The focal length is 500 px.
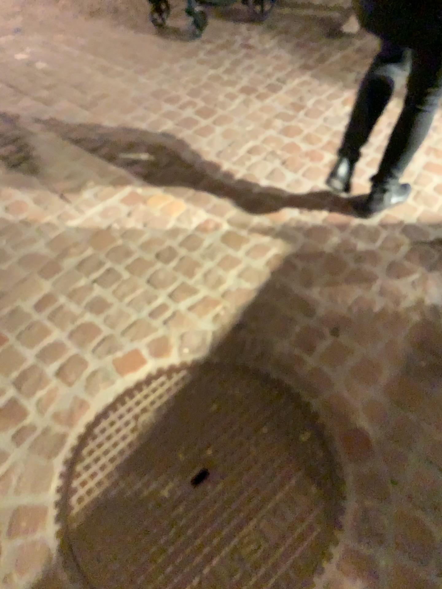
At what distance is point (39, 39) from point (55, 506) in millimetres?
2998

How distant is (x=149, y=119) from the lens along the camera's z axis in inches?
100

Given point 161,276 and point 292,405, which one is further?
point 161,276

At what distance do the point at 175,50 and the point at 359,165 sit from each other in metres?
1.67

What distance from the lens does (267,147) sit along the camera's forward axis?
92.1 inches

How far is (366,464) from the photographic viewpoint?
127 centimetres

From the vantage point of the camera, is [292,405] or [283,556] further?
[292,405]

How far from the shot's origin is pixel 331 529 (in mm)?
1174

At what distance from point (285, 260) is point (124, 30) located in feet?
7.62

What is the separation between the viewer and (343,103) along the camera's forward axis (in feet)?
8.47

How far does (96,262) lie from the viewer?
1.86 m

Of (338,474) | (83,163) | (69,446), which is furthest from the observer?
(83,163)

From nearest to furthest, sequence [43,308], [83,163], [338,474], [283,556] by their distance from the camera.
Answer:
[283,556] < [338,474] < [43,308] < [83,163]

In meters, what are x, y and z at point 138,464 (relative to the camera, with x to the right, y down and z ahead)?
(-0.22, 0.46, 1.31)

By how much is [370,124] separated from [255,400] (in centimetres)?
109

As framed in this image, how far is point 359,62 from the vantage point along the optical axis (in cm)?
287

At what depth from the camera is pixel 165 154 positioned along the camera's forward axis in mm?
2338

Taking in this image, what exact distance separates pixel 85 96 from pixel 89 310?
5.03 ft

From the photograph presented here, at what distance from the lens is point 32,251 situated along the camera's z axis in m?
1.92

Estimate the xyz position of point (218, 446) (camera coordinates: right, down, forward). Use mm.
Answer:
(-3, 423, 1333)

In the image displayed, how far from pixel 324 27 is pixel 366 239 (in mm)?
1984

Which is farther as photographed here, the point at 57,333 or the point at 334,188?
the point at 334,188

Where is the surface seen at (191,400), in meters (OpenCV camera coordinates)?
(-0.08, 0.32, 1.43)
